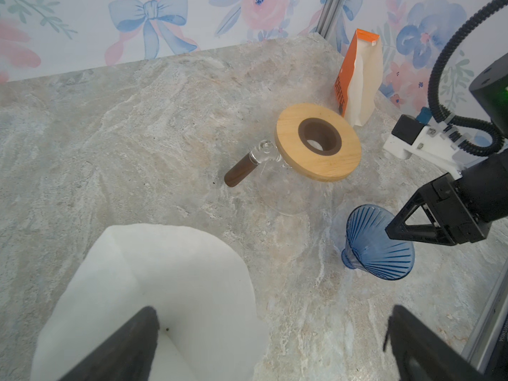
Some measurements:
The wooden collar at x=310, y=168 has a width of 11.8 cm.
